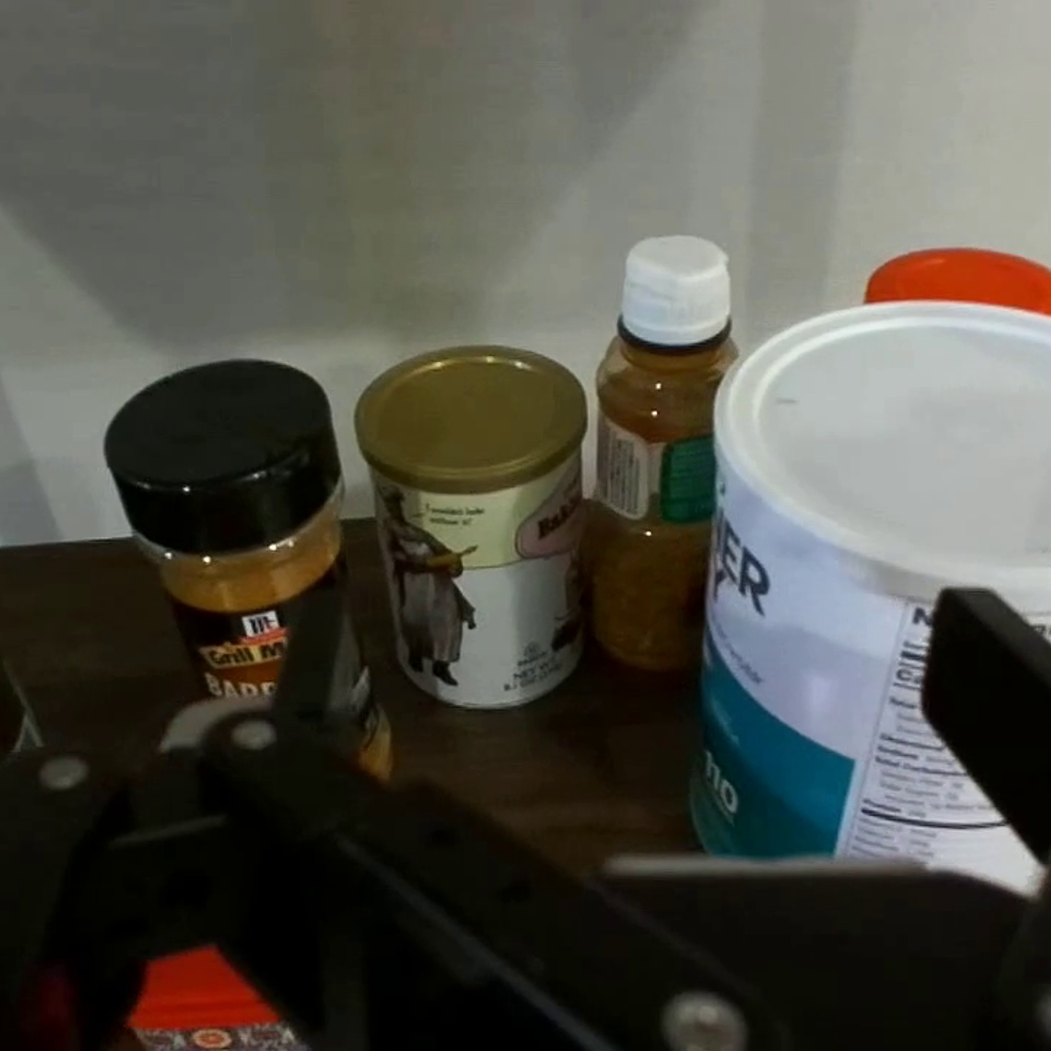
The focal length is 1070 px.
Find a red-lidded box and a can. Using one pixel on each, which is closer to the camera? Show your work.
Red-lidded box: at (208, 993), depth ≈ 21.0 cm
Can: at (476, 540), depth ≈ 31.3 cm
Compare the depths: 21.0 < 31.3
Answer: red-lidded box
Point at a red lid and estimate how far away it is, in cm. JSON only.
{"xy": [972, 278], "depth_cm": 29.4}
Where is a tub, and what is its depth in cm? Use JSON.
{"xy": [797, 641], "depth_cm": 23.0}
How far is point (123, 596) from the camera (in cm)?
42.5
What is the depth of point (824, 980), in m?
0.083
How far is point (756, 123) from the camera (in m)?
0.460
